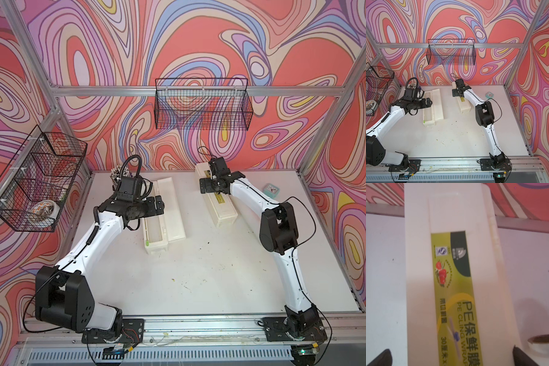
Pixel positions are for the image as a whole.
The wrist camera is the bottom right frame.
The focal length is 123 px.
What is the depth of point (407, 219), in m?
0.107
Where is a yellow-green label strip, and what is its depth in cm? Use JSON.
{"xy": [453, 308], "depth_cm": 9.1}
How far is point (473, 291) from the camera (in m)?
0.094
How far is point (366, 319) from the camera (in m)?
0.185
